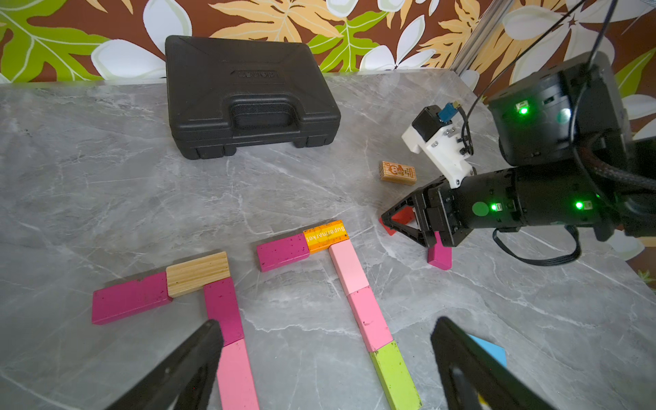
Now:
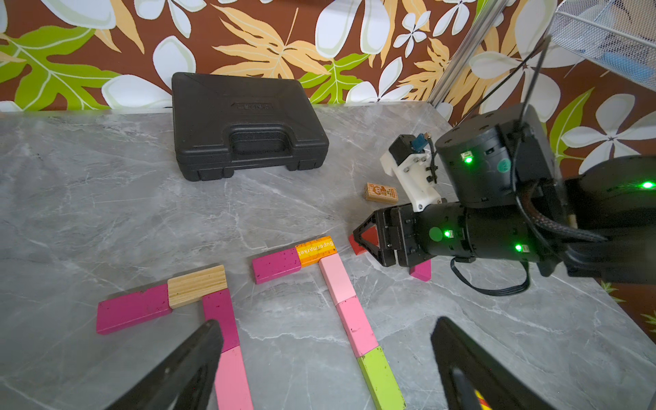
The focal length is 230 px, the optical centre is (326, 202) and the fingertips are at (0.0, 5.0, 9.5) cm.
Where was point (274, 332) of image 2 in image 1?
[280, 324]
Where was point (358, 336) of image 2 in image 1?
[371, 329]
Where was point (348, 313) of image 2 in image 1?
[360, 305]
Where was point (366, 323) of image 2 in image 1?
[379, 315]
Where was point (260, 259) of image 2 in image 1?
[265, 245]
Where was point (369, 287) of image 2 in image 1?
[383, 276]
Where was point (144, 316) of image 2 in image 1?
[142, 306]
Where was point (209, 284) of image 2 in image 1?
[211, 272]
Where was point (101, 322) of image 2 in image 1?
[97, 312]
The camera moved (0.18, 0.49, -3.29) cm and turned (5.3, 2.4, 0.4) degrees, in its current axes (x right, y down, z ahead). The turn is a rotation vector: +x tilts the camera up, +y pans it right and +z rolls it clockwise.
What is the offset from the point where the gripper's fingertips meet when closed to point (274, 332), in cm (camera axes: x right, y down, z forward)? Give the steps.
Match in image 1: (280, 324)
Lens distortion: small
Corrected for the turn = (280, 324) rotated by (-5.3, -2.4, -0.4) degrees = (268, 355)
Shift in y = 355 − 332 = 23 px
Pixels from centre = 355 − 202 = 153 px
Depth = (focal length × move down − pixels from centre × move ahead) / shift = (230 × 0.49 − 153 × (-3.29)) / 23 = (112.7 − (-503.37)) / 23 = 616.07 / 23 = 26.8 cm
Right of the camera ≈ -6.1 cm
Down from the camera ≈ 14.2 cm
From the fingertips = (right, down, depth) − fingertips = (-6.1, 14.2, 26.8) − (0.0, 5.0, 9.5) = (-6.1, 9.2, 17.3) cm
Between the fingers? no
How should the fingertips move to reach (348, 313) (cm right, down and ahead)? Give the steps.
Match in image 1: (360, 305)
Lens distortion: small
Corrected for the turn = (360, 305) rotated by (-5.3, -2.4, -0.4) degrees = (352, 331)
Shift in y = 331 − 313 = 18 px
Pixels from centre = 331 − 202 = 129 px
Depth = (focal length × move down − pixels from centre × move ahead) / shift = (230 × 0.49 − 129 × (-3.29)) / 18 = (112.7 − (-424.41)) / 18 = 537.11 / 18 = 29.8 cm
Right of the camera ≈ 2.8 cm
Down from the camera ≈ 13.5 cm
From the fingertips = (right, down, depth) − fingertips = (2.8, 13.5, 29.8) − (0.0, 5.0, 9.5) = (2.8, 8.5, 20.3) cm
Between the fingers? no
